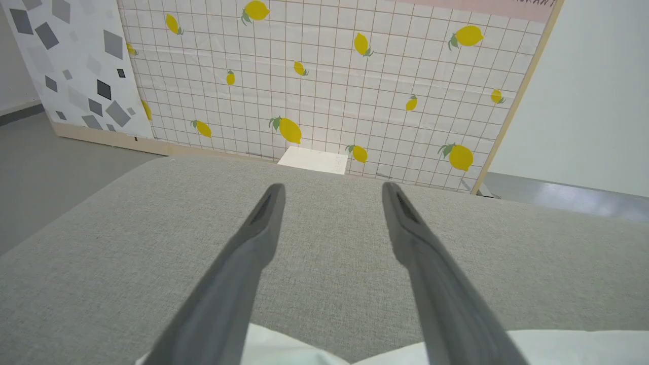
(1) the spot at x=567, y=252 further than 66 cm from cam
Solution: No
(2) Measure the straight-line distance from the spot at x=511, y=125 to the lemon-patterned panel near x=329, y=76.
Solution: 72.8 cm
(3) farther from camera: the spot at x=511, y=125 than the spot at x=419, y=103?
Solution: Yes
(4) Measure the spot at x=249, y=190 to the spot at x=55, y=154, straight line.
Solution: 127.3 cm
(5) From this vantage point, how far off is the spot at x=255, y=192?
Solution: 32.7 cm
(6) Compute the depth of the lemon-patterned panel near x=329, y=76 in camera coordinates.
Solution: 78.8 cm
